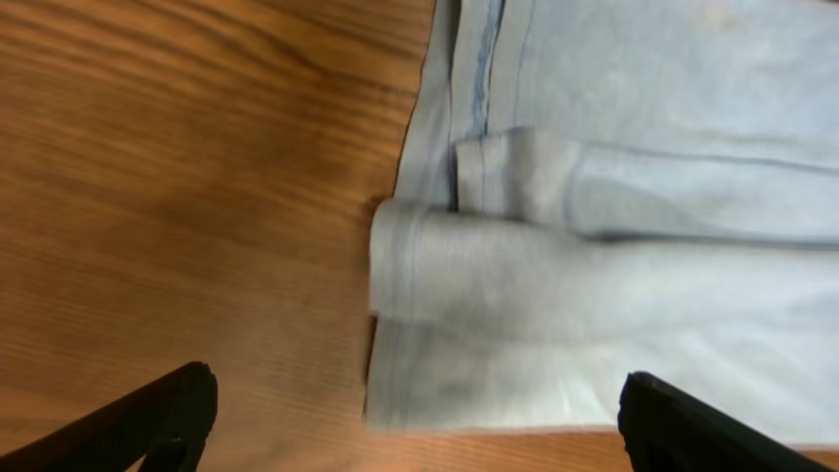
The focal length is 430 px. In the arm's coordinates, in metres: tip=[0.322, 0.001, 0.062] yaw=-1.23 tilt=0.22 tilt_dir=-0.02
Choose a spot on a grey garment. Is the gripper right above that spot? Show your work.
Grey garment: pixel (601, 190)
Spot straight below the gripper: (404, 280)
Offset right in the image: about 0.073 m
Offset up in the image: about 0.035 m
Image right, in the arm's axes = (cos(yaw), sin(yaw)) = (cos(-1.23), sin(-1.23)) = (0.334, -0.942)
Image up, in the arm's axes = (-sin(yaw), cos(yaw)) = (0.942, 0.334)
Move = offset right * image right + offset up * image up = 0.073 * (0.334, -0.942) + 0.035 * (0.942, 0.334) = (0.057, -0.057) m
Goal = tip + move = (0.322, 0.001) + (0.057, -0.057) = (0.379, -0.056) m
Distance to move = sqrt(0.057^2 + (-0.057)^2) = 0.081 m
Lined up (within 0.02 m)? 0.081 >= 0.02, so no
